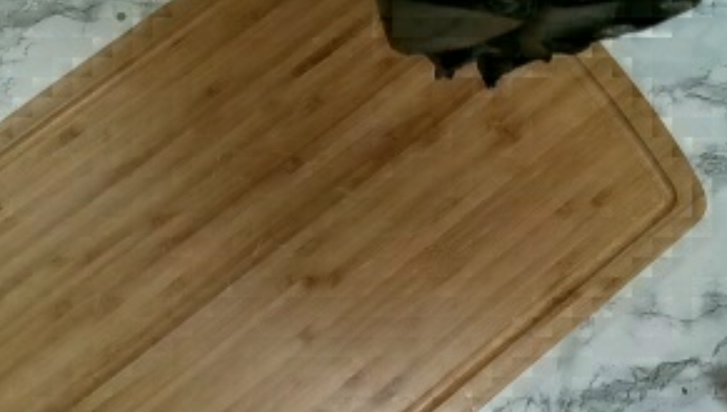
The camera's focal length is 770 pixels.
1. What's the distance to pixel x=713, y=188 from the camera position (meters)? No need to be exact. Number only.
0.46
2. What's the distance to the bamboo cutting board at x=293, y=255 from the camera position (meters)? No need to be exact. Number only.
0.43
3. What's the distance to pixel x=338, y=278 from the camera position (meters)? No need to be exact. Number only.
0.43
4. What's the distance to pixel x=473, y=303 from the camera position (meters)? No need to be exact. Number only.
0.43
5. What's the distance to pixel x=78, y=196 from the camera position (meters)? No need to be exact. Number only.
0.44
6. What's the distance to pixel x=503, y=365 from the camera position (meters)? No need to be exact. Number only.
0.43
